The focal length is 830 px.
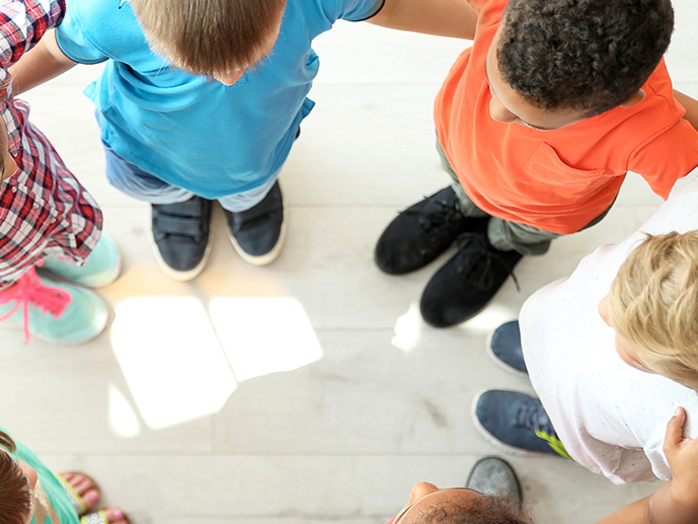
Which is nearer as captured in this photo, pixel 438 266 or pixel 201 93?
pixel 201 93

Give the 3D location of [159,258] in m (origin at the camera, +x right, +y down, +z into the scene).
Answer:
(-0.42, -0.01, 1.80)

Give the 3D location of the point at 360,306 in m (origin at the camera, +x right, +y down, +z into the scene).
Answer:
(0.02, 0.10, 1.81)

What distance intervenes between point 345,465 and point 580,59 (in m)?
1.06

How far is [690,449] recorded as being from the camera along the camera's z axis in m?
1.07

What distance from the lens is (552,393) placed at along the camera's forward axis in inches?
50.3

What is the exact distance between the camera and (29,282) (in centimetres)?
164

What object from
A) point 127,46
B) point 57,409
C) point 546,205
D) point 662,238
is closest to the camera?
point 662,238

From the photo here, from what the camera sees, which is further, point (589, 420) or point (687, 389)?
point (589, 420)

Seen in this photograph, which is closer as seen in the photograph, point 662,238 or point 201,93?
point 662,238

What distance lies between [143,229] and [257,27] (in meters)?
0.92

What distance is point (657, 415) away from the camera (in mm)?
1084

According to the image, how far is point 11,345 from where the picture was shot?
1.75 m

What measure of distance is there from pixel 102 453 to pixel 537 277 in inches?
40.1

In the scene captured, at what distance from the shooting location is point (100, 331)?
1.77 meters

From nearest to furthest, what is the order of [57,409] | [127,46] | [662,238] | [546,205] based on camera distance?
[662,238] → [127,46] → [546,205] → [57,409]

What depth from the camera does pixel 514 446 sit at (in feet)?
5.69

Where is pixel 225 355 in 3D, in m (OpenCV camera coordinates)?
(-0.27, 0.20, 1.78)

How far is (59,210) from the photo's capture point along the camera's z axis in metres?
1.42

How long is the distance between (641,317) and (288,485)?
1.03m

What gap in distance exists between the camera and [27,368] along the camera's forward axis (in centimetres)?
175

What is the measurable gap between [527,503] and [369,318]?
1.70 ft

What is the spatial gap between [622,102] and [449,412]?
35.8 inches
